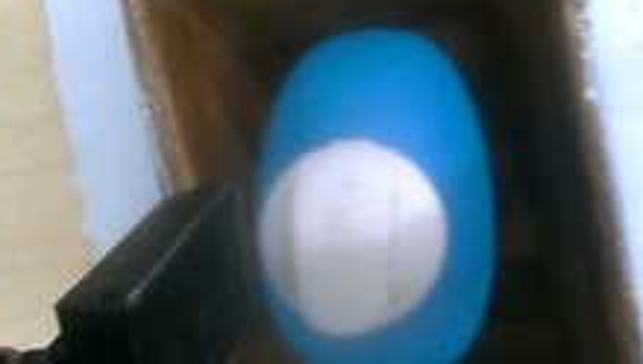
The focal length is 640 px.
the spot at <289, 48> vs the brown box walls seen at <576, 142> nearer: the brown box walls seen at <576, 142>
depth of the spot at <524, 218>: 27.3 cm
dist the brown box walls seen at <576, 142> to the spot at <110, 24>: 26.9 cm
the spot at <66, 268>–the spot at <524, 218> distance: 23.8 cm
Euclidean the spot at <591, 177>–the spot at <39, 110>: 30.8 cm
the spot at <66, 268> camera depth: 35.1 cm
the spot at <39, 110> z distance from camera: 35.6 cm
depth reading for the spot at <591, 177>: 12.9 cm
